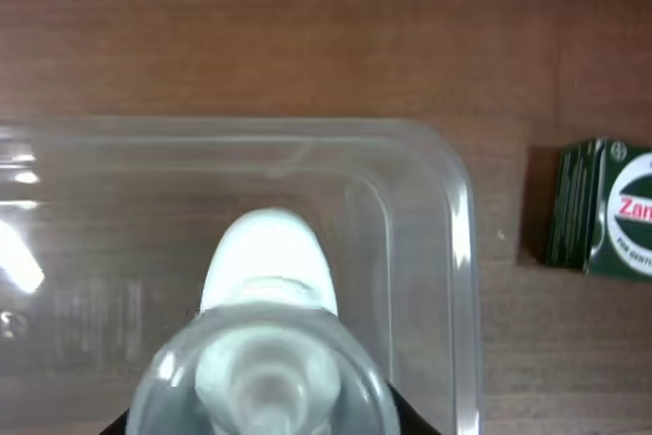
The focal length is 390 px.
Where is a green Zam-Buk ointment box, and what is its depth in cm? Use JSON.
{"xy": [609, 236], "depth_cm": 17.5}
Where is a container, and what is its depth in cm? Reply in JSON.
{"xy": [67, 215], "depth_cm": 17.9}
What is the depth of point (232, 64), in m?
0.188
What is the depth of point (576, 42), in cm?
20.5
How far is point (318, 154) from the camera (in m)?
0.191
